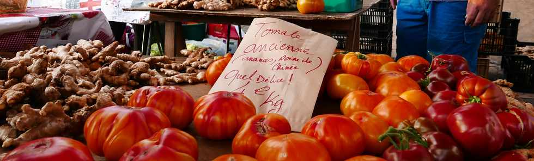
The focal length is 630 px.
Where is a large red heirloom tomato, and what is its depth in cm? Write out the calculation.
Pixel: (166, 103)
Edges: (135, 92), (192, 112)
Size in pixels = sqrt((192 - 135)**2 + (112 - 92)**2) = 60 px
True size ~ 10.1 cm
Distance = focal length * true size / size in pixels = 630 * 10.1 / 60 = 106.0 cm
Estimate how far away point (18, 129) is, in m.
1.02
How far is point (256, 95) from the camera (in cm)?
117.6
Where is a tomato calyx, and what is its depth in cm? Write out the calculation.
Pixel: (403, 137)
Edges: (378, 136), (426, 141)
Size in pixels = sqrt((426 - 378)**2 + (141 - 136)**2) = 48 px
True size ~ 6.6 cm
Distance = focal length * true size / size in pixels = 630 * 6.6 / 48 = 86.6 cm
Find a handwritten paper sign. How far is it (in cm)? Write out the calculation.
Pixel: (279, 69)
Edges: (217, 80), (329, 60)
Size in pixels = sqrt((329 - 217)**2 + (80 - 60)**2) = 114 px
True size ~ 22.0 cm
Distance = focal length * true size / size in pixels = 630 * 22.0 / 114 = 121.6 cm
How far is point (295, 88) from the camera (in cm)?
116.5
